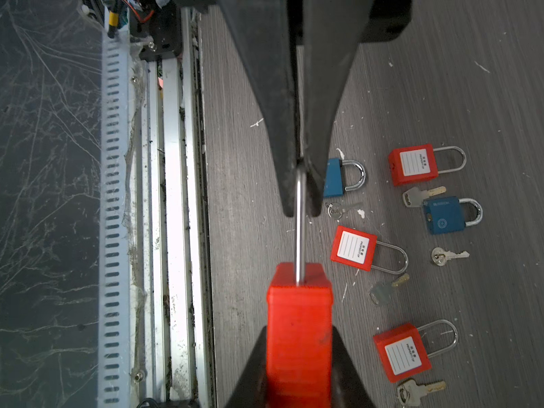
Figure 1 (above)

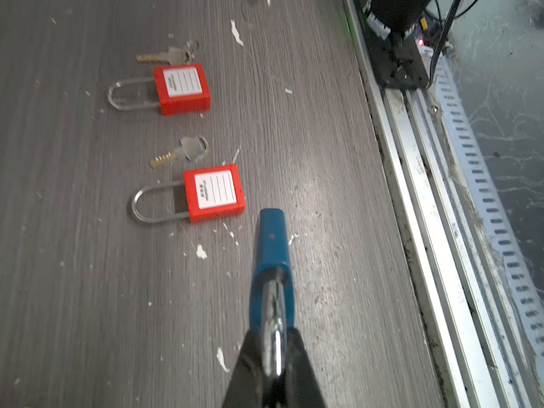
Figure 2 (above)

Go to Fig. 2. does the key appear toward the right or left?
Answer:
left
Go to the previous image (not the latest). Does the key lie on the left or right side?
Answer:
right
